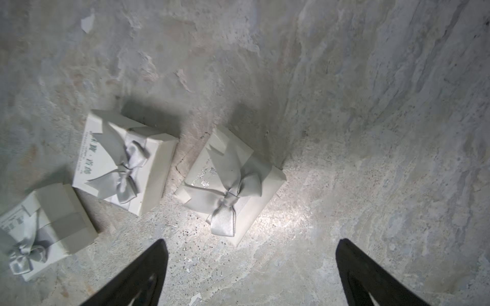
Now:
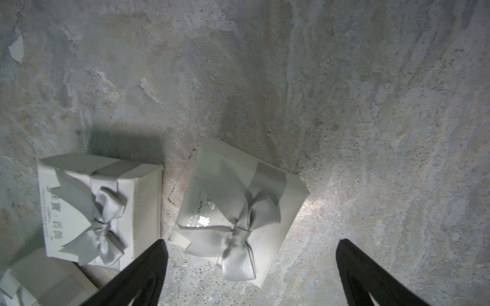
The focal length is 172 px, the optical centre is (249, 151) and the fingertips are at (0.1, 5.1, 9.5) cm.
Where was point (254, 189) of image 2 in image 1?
[247, 168]
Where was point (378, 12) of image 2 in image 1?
[361, 66]
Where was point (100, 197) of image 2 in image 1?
[131, 148]
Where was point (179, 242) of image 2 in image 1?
[182, 196]
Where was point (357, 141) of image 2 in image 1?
[330, 155]
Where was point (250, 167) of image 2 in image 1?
[248, 151]
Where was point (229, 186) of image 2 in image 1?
[230, 161]
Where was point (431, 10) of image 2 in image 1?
[397, 74]
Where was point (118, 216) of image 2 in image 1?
[140, 166]
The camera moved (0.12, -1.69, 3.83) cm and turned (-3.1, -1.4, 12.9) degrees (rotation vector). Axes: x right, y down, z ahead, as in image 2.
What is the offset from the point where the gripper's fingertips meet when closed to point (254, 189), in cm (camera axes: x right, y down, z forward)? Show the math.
In image 1: (247, 168)
Lens distortion: small
With the camera's turn undone = (247, 168) rotated by (3.1, 1.4, -12.9) degrees = (254, 158)
Parallax in y = 158 − 189 = -31 px
Pixels from centre = 158 − 151 = 7 px
Depth = (focal length × move down − pixels from centre × move ahead) / parallax = (172 × (-1.69) − 7 × 3.83) / (-31) = (-290.68 − 26.81) / (-31) = -317.49 / (-31) = 10.2 cm
Right of the camera = (x − centre x) × depth / focal length = (254 − 249) × 10.2 / 172 = 0.3 cm
Down from the camera = (y − centre y) × depth / focal length = (189 − 151) × 10.2 / 172 = 2.3 cm
Offset = (right, down, depth) − fingertips = (0.3, 2.3, 10.2) − (0.1, 5.1, 9.5) = (0.2, -2.8, 0.7) cm
Is that point where the fingertips would close? no
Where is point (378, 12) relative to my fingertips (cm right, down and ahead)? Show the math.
In image 1: (361, 66)
Lens distortion: small
With the camera's turn undone = (361, 66) rotated by (3.1, 1.4, -12.9) degrees = (347, 28)
Parallax in x = 347 − 378 = -31 px
Pixels from centre = 347 − 249 = 98 px
Depth = (focal length × move right − pixels from centre × move ahead) / parallax = (172 × 0.12 − 98 × 3.83) / (-31) = (20.64 − 375.34) / (-31) = -354.7 / (-31) = 11.4 cm
Right of the camera ≈ 8.6 cm
Down from the camera ≈ -8.6 cm
Offset = (right, down, depth) − fingertips = (8.6, -8.6, 11.4) − (0.1, 5.1, 9.5) = (8.5, -13.7, 1.9) cm
Is that point where the fingertips would close? no
